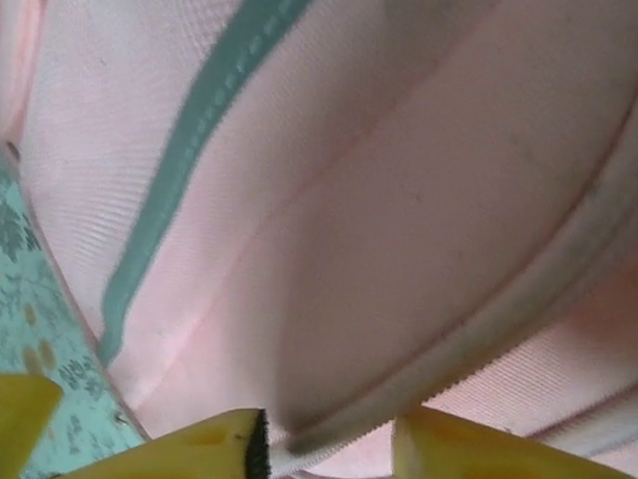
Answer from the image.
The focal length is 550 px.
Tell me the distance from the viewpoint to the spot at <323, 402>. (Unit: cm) 9.6
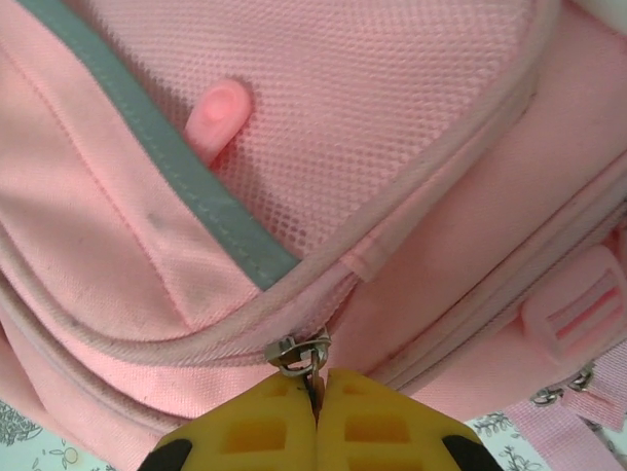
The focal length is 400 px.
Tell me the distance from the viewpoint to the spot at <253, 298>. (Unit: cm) 8.4
